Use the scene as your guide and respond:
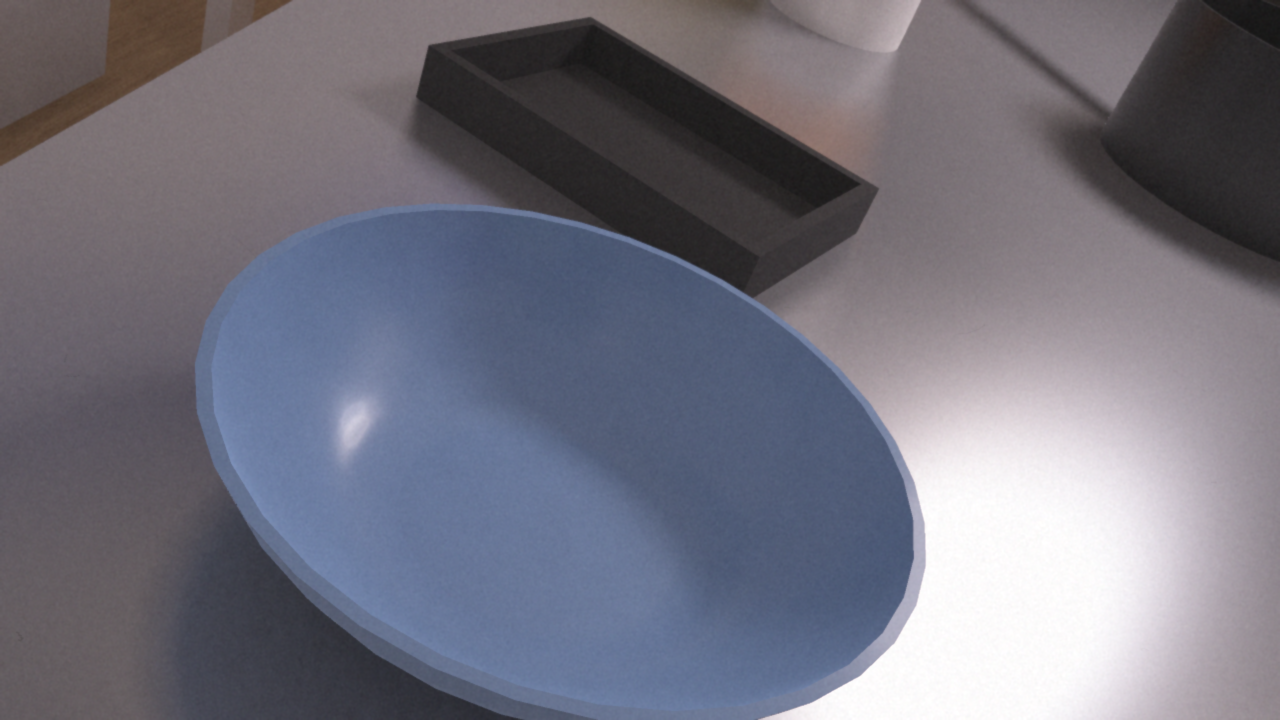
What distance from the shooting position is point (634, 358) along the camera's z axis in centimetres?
31.6

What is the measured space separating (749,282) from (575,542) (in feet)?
0.469

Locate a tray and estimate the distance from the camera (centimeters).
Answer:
(654, 140), 47.0 centimeters

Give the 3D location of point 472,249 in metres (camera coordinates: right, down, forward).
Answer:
(-0.044, -0.029, 0.304)

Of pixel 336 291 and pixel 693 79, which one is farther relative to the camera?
pixel 693 79

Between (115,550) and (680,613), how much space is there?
121 millimetres

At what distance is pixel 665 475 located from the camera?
301mm

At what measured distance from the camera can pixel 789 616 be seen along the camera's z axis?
0.843ft

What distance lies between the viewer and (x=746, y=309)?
312 millimetres

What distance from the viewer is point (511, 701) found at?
186mm

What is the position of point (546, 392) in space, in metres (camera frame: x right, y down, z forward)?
(-0.025, 0.009, 0.308)

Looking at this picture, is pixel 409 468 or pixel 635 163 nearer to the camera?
pixel 409 468

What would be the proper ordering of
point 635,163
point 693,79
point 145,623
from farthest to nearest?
1. point 693,79
2. point 635,163
3. point 145,623

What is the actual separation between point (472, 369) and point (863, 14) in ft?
1.482

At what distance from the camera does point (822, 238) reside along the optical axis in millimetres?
431

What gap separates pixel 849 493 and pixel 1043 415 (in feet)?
0.503

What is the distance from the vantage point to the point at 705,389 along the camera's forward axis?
1.023ft

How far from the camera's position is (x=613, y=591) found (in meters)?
0.262
